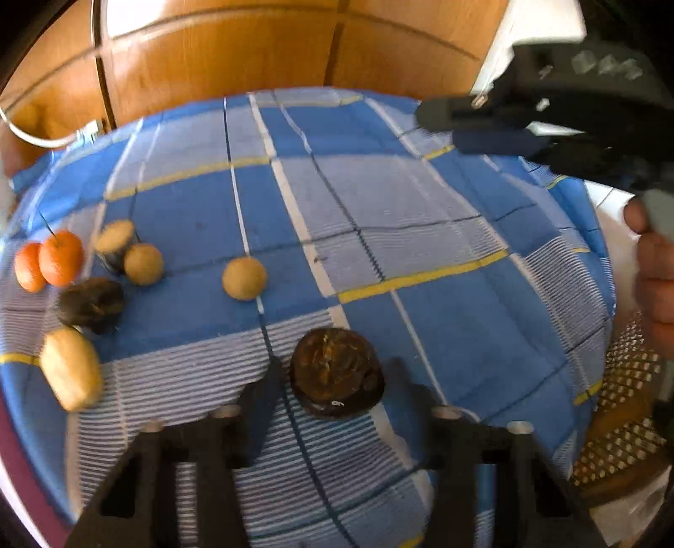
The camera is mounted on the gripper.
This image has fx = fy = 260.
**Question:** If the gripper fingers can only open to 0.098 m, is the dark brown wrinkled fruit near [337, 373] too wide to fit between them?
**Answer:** no

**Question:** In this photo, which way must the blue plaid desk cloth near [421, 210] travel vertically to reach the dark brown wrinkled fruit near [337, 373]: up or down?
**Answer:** down

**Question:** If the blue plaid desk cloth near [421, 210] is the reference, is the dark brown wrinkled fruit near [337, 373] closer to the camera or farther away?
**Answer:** closer

